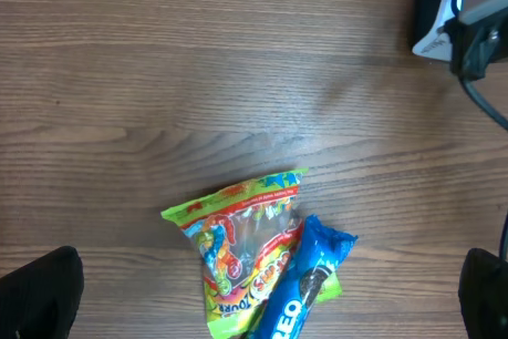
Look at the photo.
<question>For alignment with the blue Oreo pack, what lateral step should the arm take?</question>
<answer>right: 58 millimeters</answer>
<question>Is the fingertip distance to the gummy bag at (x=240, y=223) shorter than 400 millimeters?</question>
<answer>yes</answer>
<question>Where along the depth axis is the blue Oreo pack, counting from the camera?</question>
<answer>about 342 millimeters</answer>
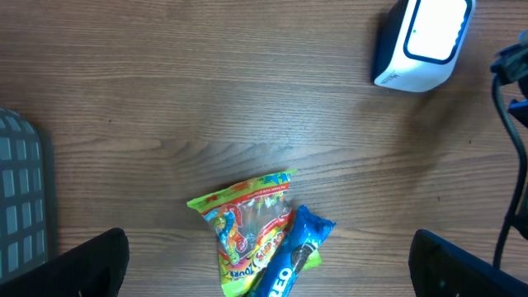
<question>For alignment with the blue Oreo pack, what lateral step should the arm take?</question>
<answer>right: 57 millimeters</answer>
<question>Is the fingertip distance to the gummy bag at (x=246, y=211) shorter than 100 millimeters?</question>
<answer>no</answer>
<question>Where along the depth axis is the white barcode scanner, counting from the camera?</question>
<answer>about 341 millimeters</answer>
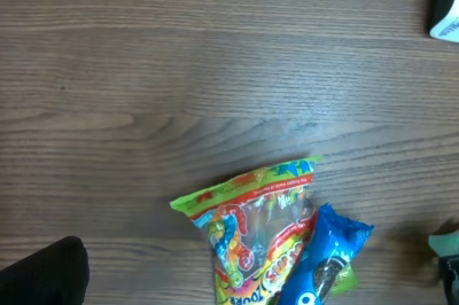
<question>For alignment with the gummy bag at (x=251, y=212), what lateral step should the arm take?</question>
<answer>left: 23 millimeters</answer>
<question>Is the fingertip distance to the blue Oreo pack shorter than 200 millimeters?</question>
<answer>no</answer>
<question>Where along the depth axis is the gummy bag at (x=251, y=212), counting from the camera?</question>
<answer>about 329 millimeters</answer>
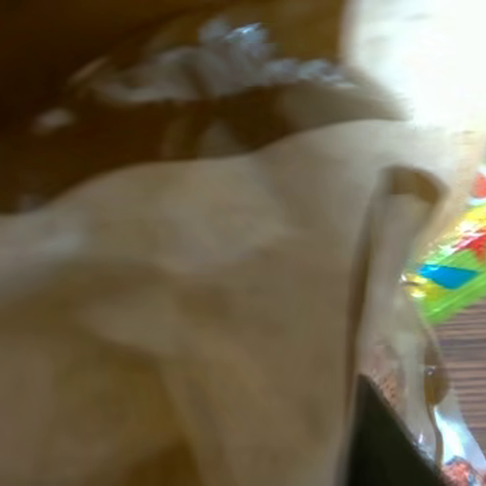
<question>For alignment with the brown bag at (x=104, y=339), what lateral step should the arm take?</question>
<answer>left: 64 millimeters</answer>
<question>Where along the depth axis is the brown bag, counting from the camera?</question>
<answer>about 156 millimeters</answer>
